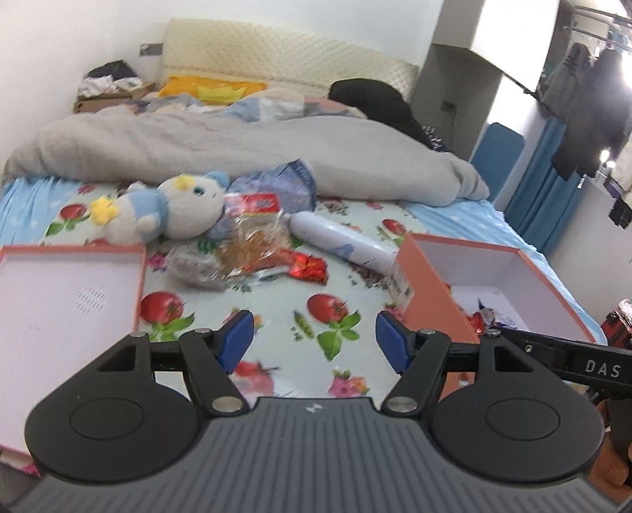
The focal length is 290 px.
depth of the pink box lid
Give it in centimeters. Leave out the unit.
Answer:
36.7
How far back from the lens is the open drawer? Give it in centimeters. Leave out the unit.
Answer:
open drawer not found
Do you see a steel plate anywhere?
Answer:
no
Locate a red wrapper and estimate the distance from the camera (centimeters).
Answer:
[308, 267], 51.8 centimeters
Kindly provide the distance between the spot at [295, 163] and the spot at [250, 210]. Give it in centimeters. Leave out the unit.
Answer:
16.3
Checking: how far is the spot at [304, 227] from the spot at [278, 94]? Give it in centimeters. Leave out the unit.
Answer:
75.7
